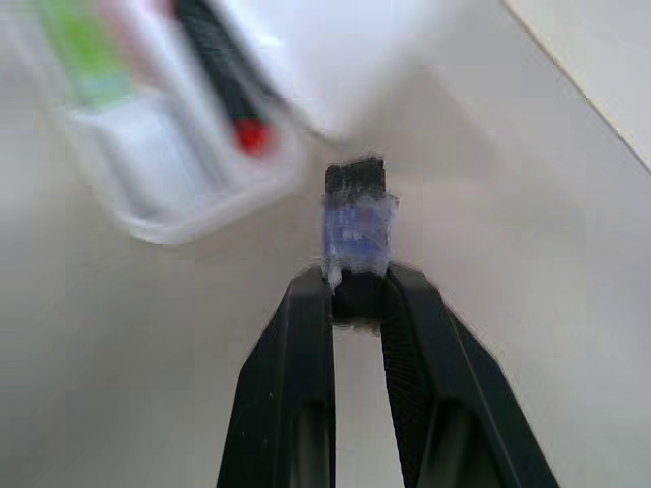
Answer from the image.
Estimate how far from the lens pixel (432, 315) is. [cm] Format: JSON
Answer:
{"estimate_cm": 7.1}
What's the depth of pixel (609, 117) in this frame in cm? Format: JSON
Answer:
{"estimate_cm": 23.2}
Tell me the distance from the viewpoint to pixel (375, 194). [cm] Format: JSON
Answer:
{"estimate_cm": 9.2}
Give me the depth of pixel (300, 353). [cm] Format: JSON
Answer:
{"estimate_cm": 6.4}
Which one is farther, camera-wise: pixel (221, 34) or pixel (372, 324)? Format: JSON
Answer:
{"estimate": "pixel (221, 34)"}
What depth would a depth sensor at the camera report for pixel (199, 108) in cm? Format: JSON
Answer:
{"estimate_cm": 19.3}
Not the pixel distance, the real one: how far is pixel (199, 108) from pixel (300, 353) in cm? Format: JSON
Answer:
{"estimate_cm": 16.2}
